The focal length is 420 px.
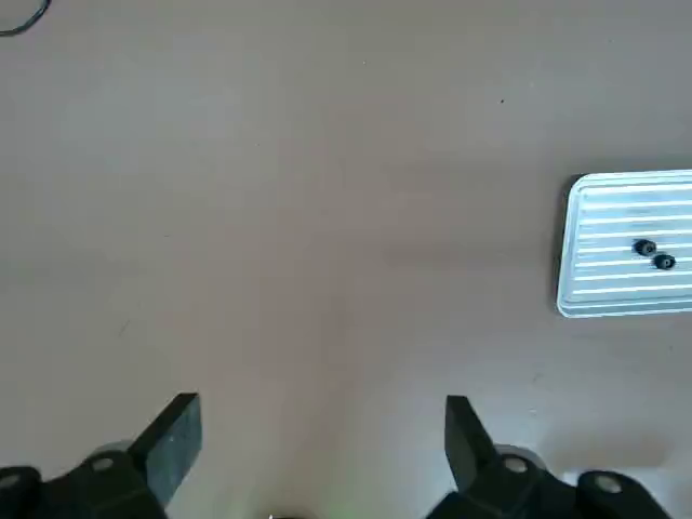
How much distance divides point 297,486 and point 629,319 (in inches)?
22.12

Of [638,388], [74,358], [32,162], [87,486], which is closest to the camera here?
[87,486]

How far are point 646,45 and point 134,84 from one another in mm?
607

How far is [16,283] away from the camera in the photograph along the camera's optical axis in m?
0.548

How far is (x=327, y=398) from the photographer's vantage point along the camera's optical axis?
2.029 ft

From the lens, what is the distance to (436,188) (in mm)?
536

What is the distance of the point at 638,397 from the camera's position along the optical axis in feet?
2.104

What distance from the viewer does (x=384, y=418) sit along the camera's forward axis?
2.075 ft

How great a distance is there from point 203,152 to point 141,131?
0.253 ft

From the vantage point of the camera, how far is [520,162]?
20.90 inches

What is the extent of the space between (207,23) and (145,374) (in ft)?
1.528

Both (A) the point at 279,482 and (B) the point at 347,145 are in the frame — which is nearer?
(B) the point at 347,145

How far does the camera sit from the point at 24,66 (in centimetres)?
47.6

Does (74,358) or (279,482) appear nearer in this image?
(74,358)

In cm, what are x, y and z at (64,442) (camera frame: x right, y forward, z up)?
(-42.4, 62.2, -26.5)

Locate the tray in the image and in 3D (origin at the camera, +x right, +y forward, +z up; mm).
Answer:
(604, 291), at (360, 582, -36)

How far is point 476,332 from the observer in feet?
1.960

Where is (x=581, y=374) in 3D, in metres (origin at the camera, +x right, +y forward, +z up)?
(0.350, 0.625, -0.164)
